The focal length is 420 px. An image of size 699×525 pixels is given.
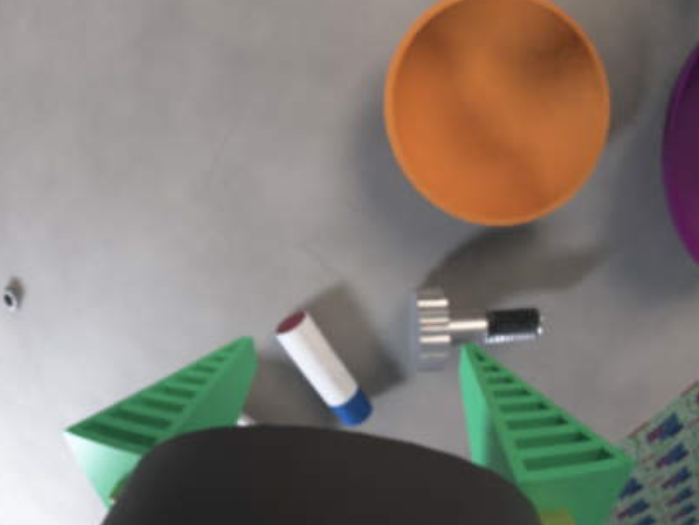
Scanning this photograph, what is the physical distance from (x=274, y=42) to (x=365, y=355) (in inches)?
6.14

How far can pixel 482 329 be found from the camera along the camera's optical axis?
180mm

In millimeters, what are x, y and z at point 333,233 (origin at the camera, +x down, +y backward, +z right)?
(-13, -192, -7)

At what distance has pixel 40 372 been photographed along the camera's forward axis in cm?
22.9

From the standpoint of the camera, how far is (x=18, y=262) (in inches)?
7.87

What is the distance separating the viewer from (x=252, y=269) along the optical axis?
198 millimetres

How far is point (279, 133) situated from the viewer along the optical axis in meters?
0.175

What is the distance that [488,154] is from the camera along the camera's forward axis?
17.4 cm

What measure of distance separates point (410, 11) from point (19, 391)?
34.6 centimetres

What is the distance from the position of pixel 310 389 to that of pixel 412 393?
55mm

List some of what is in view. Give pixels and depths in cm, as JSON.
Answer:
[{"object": "bowl", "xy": [496, 105], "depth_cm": 16.6}, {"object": "battery", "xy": [324, 369], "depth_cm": 19.8}, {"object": "bolt", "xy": [460, 327], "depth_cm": 18.1}, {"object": "nut", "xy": [11, 298], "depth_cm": 20.8}]

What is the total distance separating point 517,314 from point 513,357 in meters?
0.047

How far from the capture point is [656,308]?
0.688 ft

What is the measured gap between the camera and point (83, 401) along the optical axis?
0.235 meters

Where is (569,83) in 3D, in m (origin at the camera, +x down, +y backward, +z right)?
(-0.076, -0.154, 0.095)
